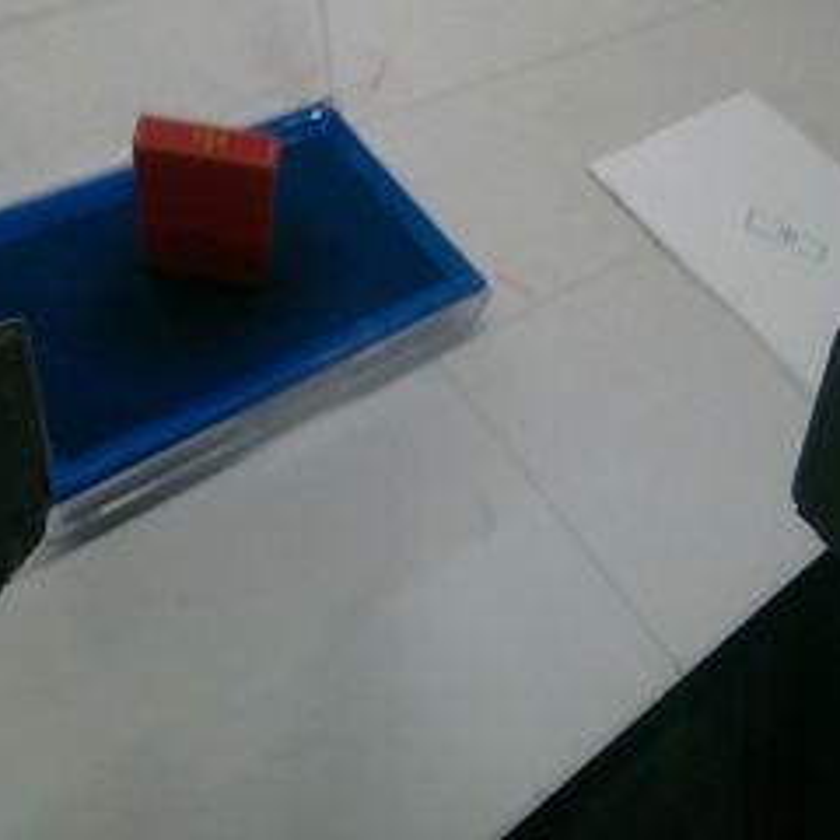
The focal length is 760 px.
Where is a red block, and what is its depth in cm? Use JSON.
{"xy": [204, 166], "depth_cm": 17.3}
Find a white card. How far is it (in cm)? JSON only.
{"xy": [785, 236], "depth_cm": 27.9}
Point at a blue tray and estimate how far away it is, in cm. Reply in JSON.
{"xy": [166, 351], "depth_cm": 19.3}
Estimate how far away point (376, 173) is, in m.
0.23
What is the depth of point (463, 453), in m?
0.21
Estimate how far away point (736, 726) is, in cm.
18.8
